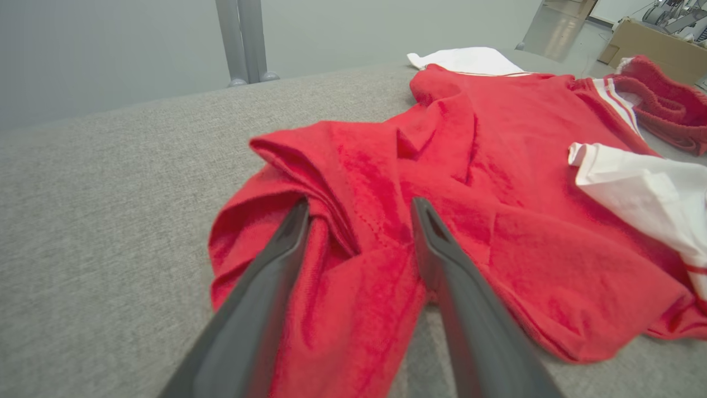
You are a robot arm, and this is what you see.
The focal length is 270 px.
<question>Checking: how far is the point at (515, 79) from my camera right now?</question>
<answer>289 mm</answer>
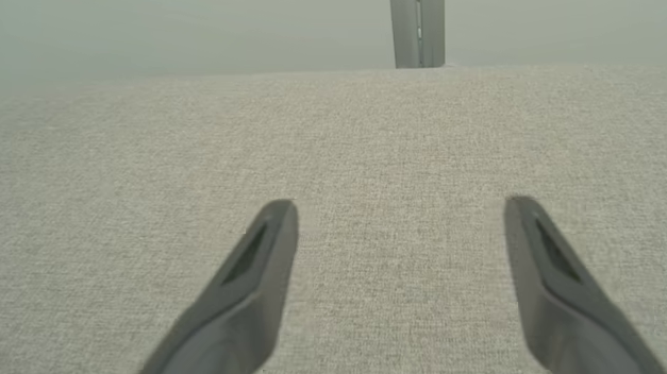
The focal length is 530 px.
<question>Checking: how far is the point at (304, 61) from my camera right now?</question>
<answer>781 mm</answer>
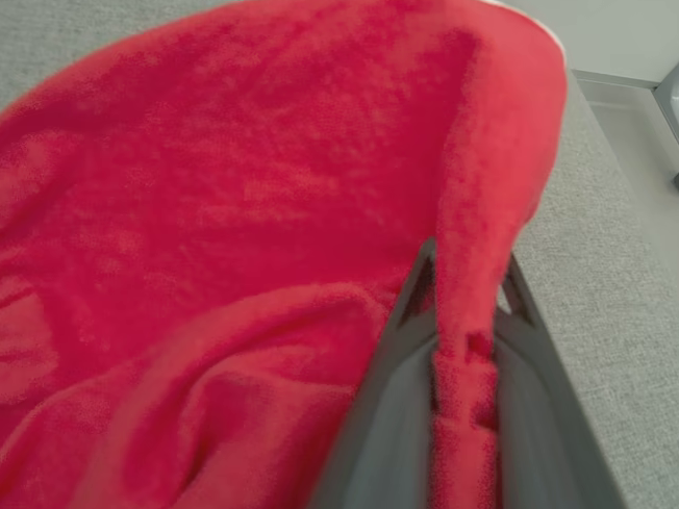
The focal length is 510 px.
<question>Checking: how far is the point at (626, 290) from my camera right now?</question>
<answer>173 mm</answer>
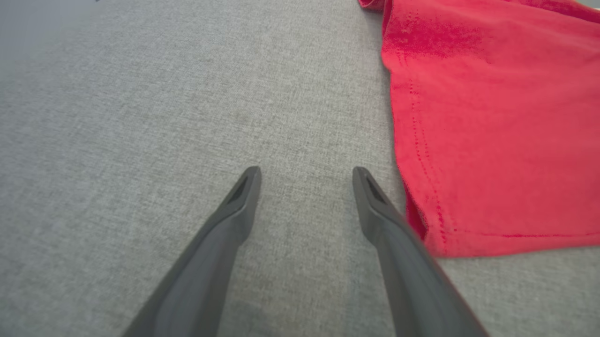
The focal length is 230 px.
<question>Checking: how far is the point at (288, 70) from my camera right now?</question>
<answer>142 mm</answer>
